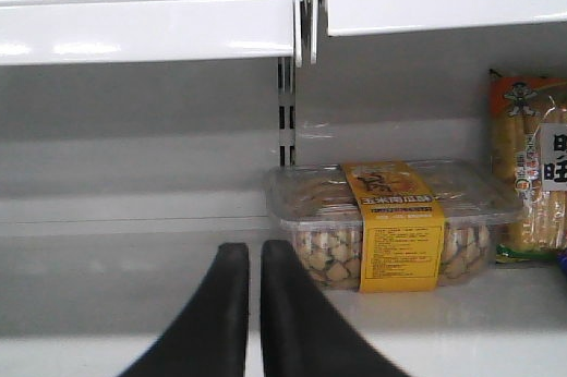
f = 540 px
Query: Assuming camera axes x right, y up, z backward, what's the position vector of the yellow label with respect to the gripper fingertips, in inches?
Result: [5.5, -1.0, -15.0]
